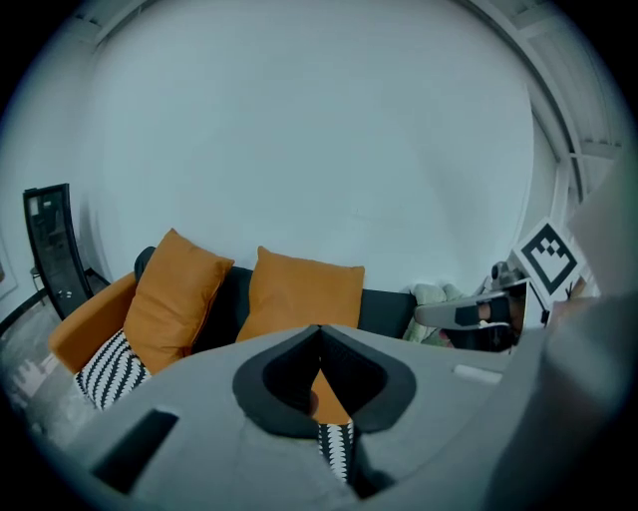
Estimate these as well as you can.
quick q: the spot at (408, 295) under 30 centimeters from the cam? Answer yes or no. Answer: No
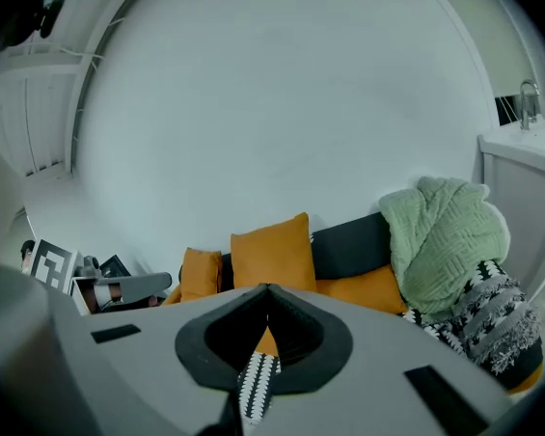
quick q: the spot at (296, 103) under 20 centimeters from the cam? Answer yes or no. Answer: No
